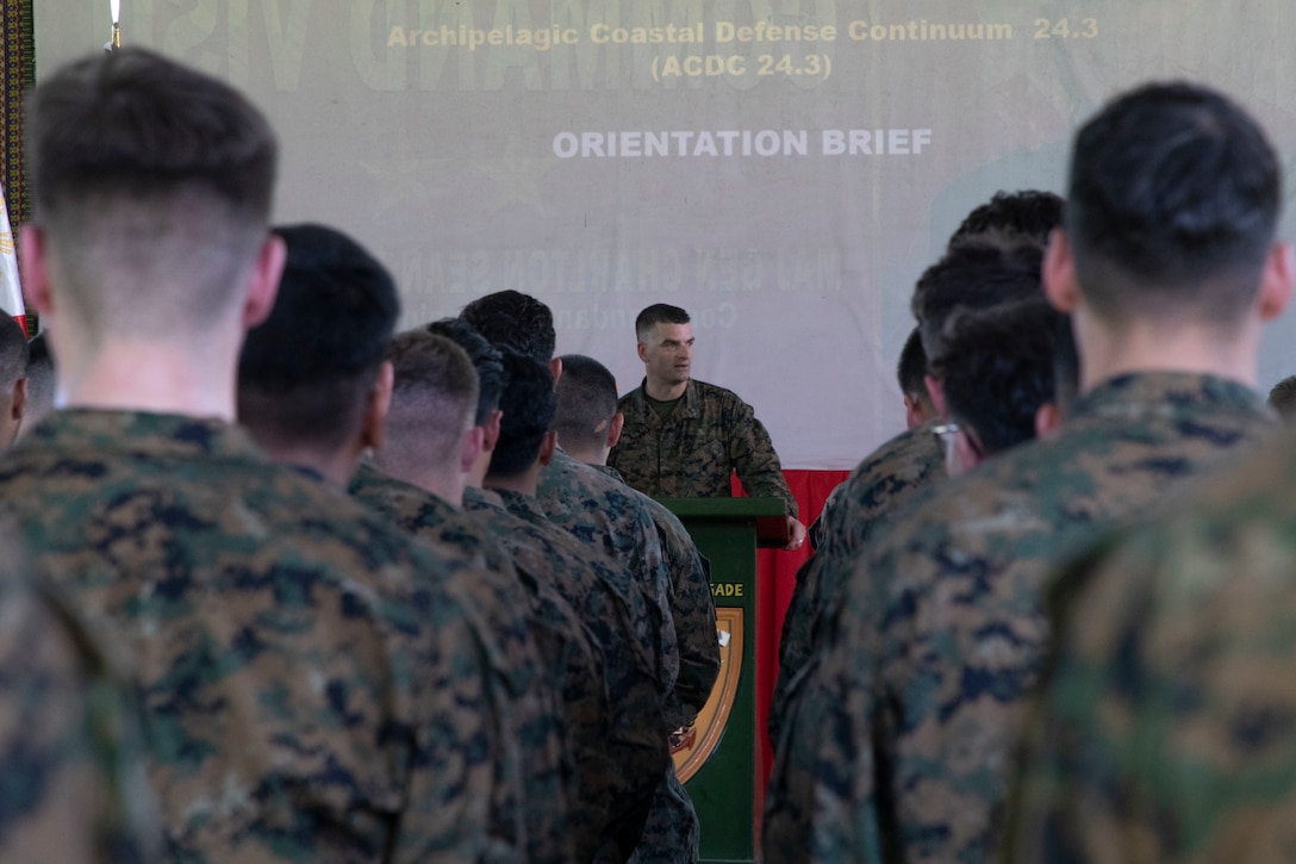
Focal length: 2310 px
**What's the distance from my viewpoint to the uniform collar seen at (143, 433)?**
Looks like 171.1 centimetres.

